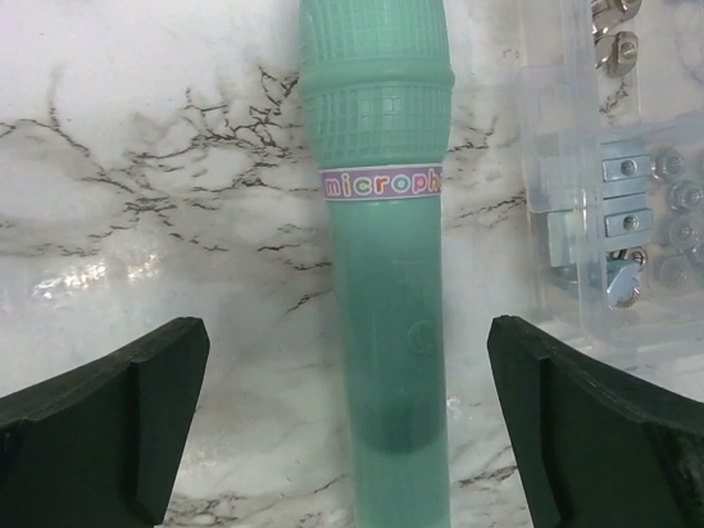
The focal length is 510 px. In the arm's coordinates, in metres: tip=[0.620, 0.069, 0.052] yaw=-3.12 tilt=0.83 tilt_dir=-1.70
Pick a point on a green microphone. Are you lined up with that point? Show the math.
Green microphone: at (377, 272)
Where the gripper would land if it went straight down: (345, 325)
Offset right in the image ≈ 0.008 m
Offset up in the image ≈ 0.017 m
Image right, in the arm's axes = (cos(yaw), sin(yaw)) = (cos(-3.12), sin(-3.12)) = (-1.000, -0.022)
Image up, in the arm's axes = (-sin(yaw), cos(yaw)) = (0.022, -1.000)
Move = offset right × image right + offset up × image up = 0.008 × (-1.000, -0.022) + 0.017 × (0.022, -1.000) = (-0.008, -0.017) m
Goal = tip + move = (0.620, 0.069) + (-0.008, -0.017) = (0.612, 0.052) m
Distance to move = √((-0.008)² + (-0.017)²) = 0.019 m
Lined up (within 0.02 m)? 0.019 < 0.02, so yes
